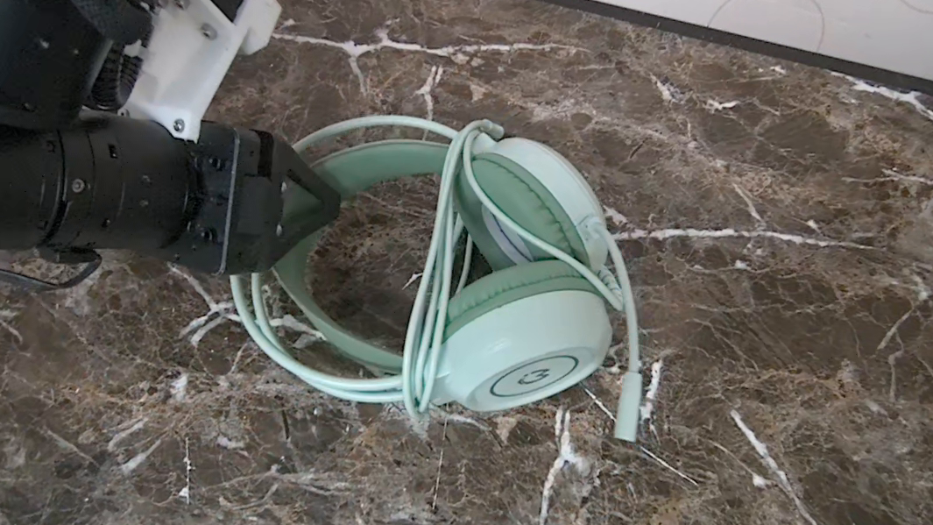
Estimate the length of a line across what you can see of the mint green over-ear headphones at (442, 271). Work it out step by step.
Real span: about 13.6 cm
Opposite edges: (428, 408), (457, 131)
Span in the image = sqrt((457 - 428)^2 + (408 - 131)^2) = 279 px
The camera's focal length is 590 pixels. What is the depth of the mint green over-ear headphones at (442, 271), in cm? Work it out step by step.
Depth = focal length * real span / span in the image = 590 * 13.6 / 279 = 28.8 cm
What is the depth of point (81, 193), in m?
0.229
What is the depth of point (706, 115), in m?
0.479
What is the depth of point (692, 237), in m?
0.432
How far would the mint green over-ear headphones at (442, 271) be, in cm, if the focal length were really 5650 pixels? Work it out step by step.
Depth = focal length * real span / span in the image = 5650 * 13.6 / 279 = 275.4 cm
